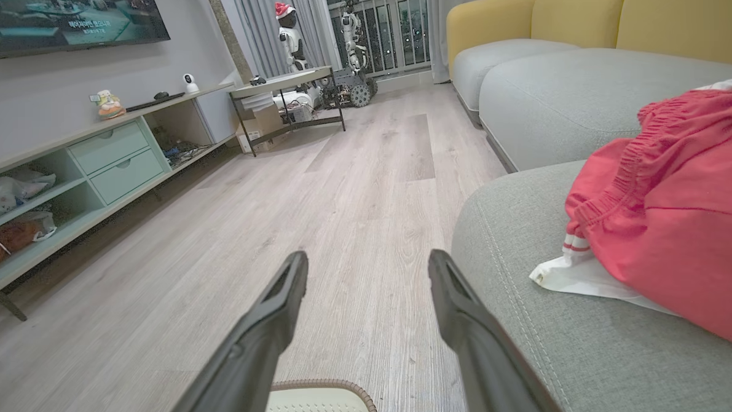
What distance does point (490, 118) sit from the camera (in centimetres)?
135.5

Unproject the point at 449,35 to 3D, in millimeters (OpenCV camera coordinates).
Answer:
(700, -1424, 2581)

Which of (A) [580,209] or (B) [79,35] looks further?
(B) [79,35]

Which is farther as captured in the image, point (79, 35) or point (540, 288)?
point (79, 35)

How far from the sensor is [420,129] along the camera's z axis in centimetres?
200.1

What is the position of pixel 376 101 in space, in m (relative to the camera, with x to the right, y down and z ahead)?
(0.107, -1.045, 3.100)

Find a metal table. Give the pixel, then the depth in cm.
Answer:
(306, 75), 203.7 cm

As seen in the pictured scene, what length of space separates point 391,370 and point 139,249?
1.299m

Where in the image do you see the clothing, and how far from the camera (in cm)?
(674, 217), 18.2 cm

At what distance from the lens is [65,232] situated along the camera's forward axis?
4.149 ft

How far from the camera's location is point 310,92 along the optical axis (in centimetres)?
325.0

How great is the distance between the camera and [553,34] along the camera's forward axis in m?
1.898

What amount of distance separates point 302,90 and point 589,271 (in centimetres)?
325.8

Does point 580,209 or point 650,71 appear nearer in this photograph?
point 580,209

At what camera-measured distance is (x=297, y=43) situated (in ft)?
10.122

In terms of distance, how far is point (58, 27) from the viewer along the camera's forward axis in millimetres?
1463

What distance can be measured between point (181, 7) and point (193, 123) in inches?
41.80

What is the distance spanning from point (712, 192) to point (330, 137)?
2207 mm

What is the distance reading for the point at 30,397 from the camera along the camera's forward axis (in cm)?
74.3
